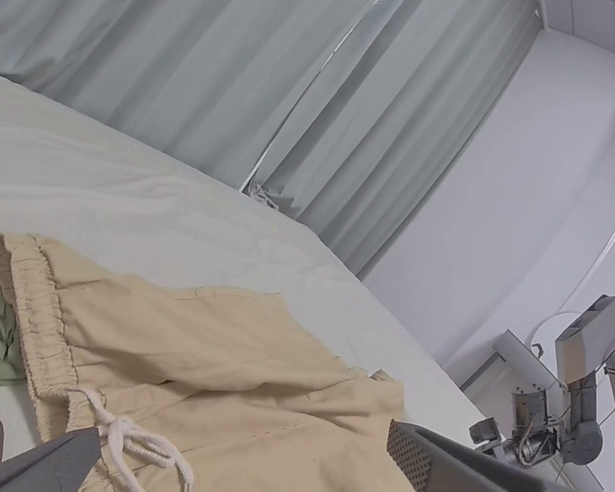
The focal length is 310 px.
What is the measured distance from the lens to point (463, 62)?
1711 mm

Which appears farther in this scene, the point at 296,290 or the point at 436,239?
the point at 436,239

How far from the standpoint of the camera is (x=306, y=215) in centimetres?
181.0

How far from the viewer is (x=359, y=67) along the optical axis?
1365mm

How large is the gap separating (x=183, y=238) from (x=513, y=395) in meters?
2.74

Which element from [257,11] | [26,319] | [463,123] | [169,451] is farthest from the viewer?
[463,123]

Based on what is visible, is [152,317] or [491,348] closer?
[152,317]

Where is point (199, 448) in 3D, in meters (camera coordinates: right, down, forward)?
(-0.080, 0.161, 0.204)

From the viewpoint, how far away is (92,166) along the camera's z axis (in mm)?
510

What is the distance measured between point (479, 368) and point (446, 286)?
74.5 centimetres

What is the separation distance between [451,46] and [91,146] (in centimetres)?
189.7

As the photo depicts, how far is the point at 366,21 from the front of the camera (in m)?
1.25

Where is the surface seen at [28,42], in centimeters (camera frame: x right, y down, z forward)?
(-77.4, -64.4, 59.1)

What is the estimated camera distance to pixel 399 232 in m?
2.36

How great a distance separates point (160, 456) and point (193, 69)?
1.17 metres

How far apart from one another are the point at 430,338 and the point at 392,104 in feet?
5.16

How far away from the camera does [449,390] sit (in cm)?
94.0

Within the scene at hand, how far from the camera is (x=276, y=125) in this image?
4.337 ft

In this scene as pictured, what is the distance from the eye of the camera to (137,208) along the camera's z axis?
0.49 metres

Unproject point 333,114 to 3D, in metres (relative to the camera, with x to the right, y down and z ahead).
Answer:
(0.135, -0.611, 1.427)

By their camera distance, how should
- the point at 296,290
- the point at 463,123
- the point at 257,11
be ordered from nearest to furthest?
1. the point at 296,290
2. the point at 257,11
3. the point at 463,123

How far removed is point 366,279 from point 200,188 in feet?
5.63

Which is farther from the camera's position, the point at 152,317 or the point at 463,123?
the point at 463,123
